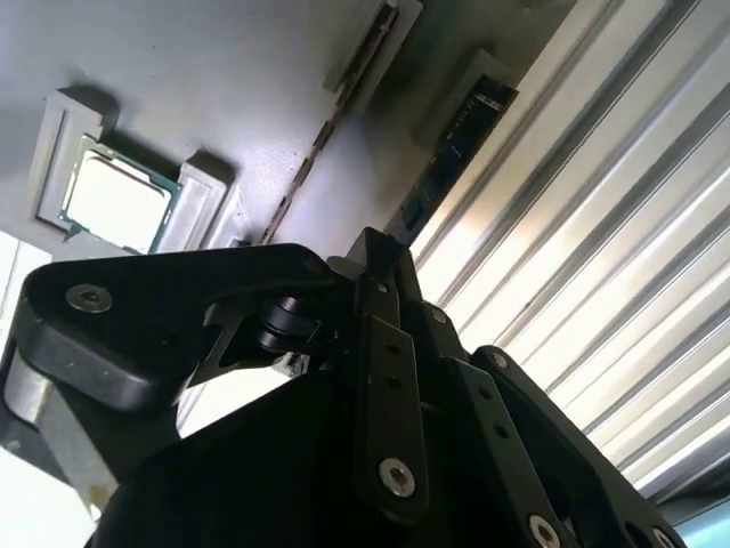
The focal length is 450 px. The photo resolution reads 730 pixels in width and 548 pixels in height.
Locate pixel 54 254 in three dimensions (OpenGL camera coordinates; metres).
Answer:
(-0.132, 0.008, -0.191)

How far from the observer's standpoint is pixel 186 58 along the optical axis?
0.508 feet

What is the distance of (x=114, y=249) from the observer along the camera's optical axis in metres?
0.182

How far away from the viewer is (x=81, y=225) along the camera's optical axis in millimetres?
175

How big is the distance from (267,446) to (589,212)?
0.564 ft

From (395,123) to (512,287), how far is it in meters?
0.093

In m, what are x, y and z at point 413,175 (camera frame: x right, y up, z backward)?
(0.019, 0.038, -0.173)

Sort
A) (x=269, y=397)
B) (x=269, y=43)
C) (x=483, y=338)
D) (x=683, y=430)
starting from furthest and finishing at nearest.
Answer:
(x=683, y=430), (x=483, y=338), (x=269, y=43), (x=269, y=397)

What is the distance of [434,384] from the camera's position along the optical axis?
0.098 meters

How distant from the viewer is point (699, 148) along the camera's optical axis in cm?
17.7

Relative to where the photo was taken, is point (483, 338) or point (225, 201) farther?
point (483, 338)

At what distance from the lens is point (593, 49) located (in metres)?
0.161

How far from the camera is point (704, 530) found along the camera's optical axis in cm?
24.6

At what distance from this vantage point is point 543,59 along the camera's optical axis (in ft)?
0.530

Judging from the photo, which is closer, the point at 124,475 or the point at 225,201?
the point at 124,475

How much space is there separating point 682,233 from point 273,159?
0.578ft

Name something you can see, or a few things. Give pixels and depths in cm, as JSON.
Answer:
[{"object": "ram", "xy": [454, 144], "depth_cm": 14.6}, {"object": "small square silver chip", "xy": [114, 202], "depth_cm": 16.8}]

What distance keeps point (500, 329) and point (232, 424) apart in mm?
171
